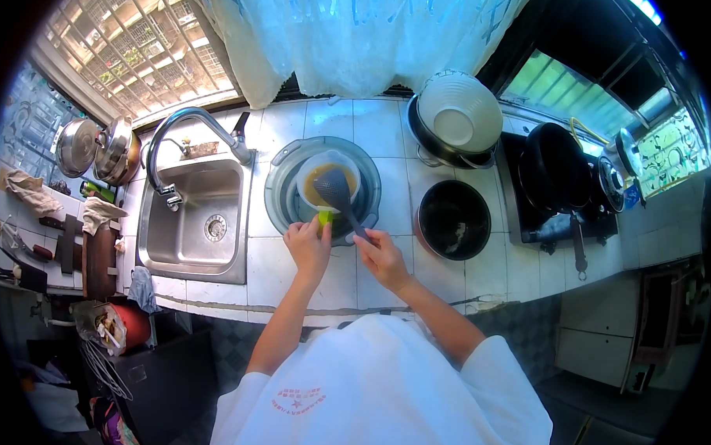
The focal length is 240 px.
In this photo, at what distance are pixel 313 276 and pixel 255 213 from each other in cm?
30.9

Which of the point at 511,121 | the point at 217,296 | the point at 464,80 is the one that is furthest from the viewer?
the point at 511,121

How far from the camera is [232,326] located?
120.2cm

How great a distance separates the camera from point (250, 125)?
69.3cm

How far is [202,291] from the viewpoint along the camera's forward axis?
1.895 feet

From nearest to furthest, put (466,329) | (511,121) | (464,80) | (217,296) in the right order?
(466,329) → (464,80) → (217,296) → (511,121)

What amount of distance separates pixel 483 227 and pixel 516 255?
7.95 inches

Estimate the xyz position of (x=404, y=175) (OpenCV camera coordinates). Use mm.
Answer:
(136, -132, 653)

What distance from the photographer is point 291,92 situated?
64.5 cm

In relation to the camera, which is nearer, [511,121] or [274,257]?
[274,257]

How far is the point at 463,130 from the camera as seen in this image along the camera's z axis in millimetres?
471

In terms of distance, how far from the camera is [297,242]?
1.485ft

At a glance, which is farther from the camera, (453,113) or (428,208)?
(428,208)

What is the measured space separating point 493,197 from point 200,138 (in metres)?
0.995

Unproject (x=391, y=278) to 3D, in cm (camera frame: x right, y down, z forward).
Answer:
(6.6, 10.2, 42.9)

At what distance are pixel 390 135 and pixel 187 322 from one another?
1.278 m

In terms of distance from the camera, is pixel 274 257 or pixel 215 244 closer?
pixel 274 257

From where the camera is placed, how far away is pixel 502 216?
633 millimetres

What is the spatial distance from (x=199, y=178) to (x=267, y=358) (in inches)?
34.66

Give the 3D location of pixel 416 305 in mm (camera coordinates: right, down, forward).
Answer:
(113, 155, 420)

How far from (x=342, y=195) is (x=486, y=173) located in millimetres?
480

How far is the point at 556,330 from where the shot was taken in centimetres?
120.7

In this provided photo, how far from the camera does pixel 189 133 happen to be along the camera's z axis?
68.1 cm
